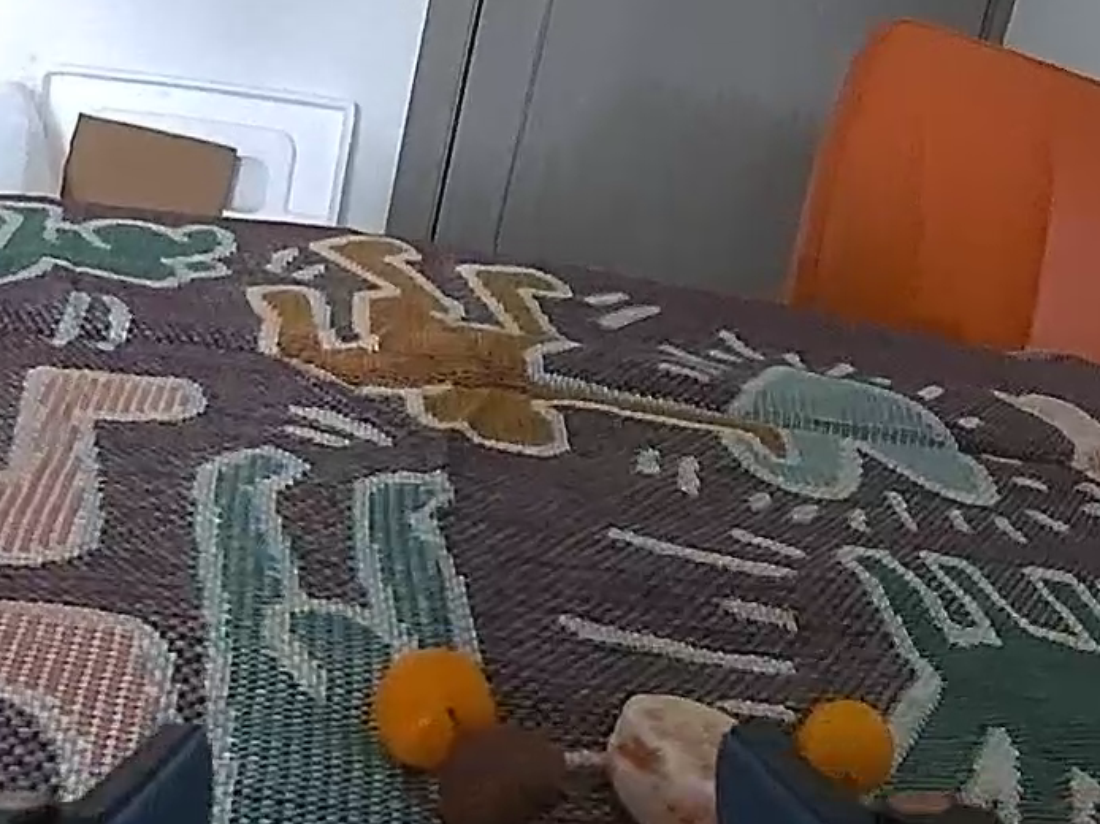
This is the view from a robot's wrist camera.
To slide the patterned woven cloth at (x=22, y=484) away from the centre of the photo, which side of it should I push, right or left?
right

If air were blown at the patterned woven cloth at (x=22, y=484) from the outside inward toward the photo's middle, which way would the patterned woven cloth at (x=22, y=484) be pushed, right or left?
right

